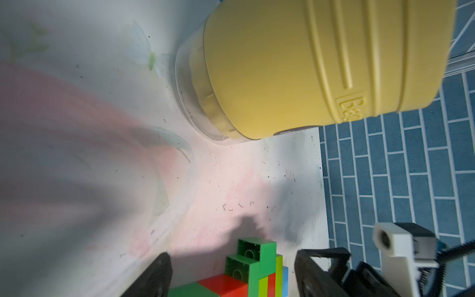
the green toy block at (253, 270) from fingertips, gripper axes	Right: 21 mm, then down: 81 mm, then forward: 40 mm
